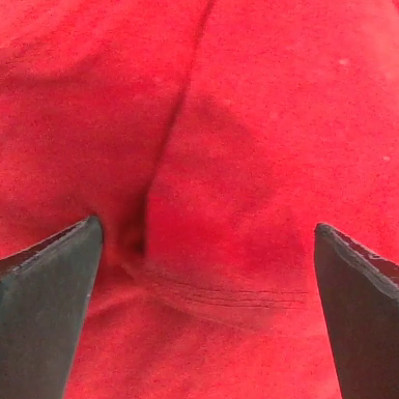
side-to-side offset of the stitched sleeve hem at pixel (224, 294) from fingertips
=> 0.7 centimeters right
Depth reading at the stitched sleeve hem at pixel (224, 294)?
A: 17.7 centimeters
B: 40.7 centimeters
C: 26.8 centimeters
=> A: 17.7 centimeters
